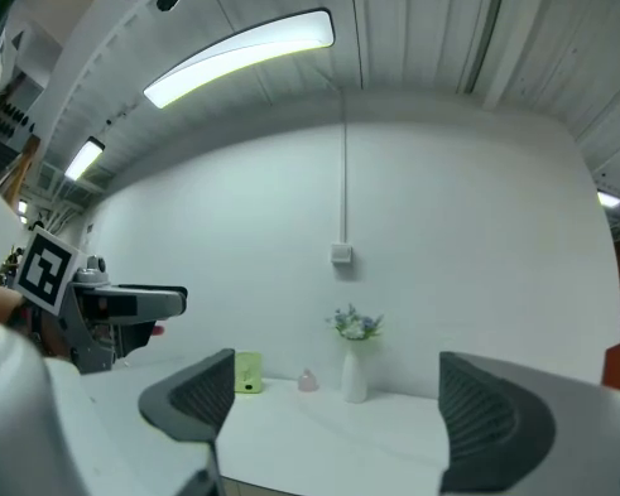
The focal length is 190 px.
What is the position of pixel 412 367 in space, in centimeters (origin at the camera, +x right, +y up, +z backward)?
(42.0, -50.9, -64.4)

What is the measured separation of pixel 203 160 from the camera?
1391mm

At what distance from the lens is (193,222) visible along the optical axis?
1.219 metres

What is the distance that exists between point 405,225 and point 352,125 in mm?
742

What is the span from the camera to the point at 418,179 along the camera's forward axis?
859mm

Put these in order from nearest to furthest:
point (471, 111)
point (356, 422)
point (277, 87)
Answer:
point (356, 422)
point (471, 111)
point (277, 87)

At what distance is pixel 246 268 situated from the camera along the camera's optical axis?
0.997m

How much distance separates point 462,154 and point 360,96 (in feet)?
2.690

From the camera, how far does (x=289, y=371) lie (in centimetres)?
79.0

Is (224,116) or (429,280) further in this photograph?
(224,116)

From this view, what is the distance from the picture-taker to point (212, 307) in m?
0.999

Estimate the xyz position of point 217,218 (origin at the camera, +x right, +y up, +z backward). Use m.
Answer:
(-0.580, 0.183, -1.157)

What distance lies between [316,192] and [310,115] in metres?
0.667

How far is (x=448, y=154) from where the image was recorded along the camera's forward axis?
0.847 meters

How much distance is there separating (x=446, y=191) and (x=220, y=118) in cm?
191.8

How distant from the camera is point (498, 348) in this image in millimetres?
538

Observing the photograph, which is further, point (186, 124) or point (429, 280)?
point (186, 124)

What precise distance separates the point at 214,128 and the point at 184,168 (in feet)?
1.461

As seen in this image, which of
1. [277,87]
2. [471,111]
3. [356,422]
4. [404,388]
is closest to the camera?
[356,422]

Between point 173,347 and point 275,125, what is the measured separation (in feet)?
5.404

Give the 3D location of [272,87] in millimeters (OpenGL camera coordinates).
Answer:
(-325, 1235, -1242)

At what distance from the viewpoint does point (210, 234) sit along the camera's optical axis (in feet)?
3.745
